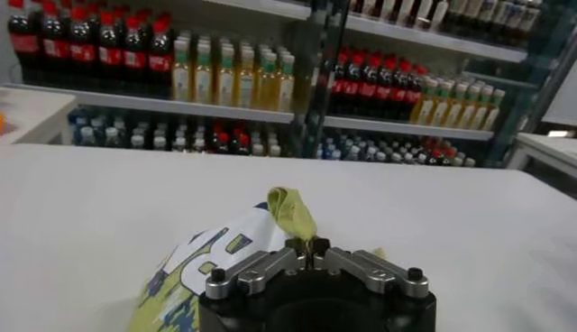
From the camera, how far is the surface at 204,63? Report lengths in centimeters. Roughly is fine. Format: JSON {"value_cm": 98}
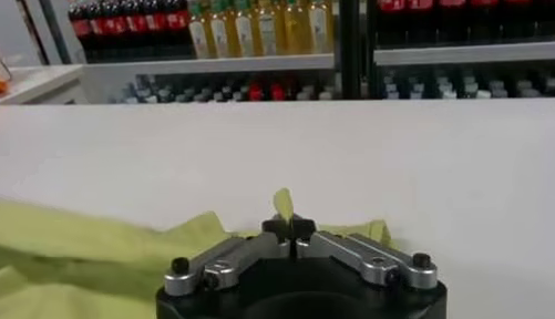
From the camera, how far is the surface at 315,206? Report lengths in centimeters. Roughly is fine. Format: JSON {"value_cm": 33}
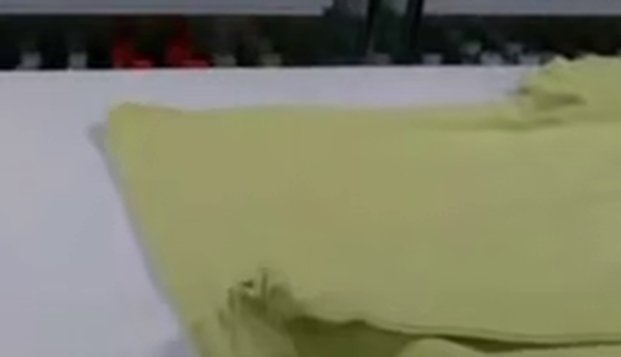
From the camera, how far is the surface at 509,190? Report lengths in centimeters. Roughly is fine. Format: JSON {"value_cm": 40}
